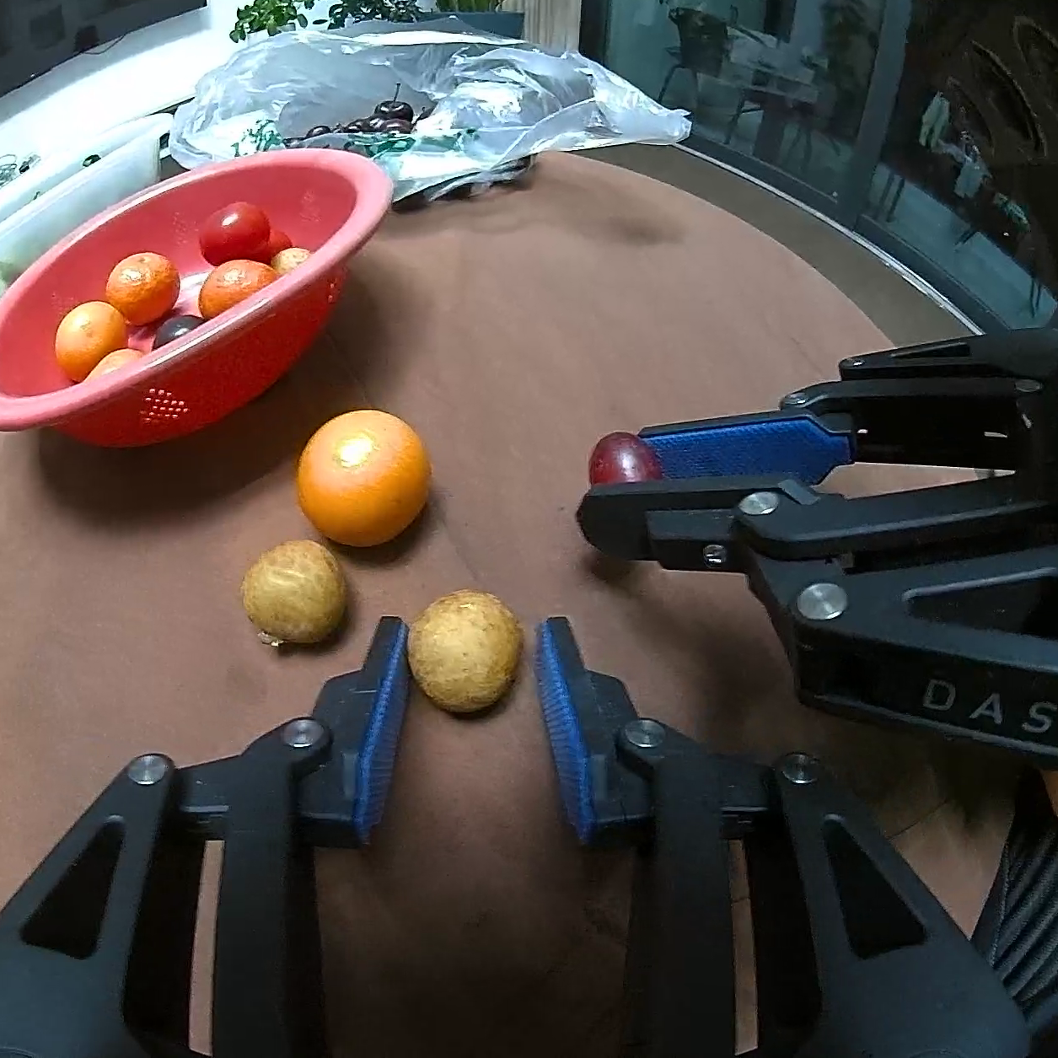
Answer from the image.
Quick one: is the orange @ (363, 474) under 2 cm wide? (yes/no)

no

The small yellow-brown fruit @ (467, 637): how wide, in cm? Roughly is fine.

3 cm

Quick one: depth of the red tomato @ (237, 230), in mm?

177 mm

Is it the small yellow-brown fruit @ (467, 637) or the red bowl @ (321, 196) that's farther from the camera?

the red bowl

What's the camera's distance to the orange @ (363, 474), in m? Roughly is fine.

0.12 m

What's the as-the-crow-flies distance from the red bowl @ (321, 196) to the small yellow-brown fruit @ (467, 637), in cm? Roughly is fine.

21 cm

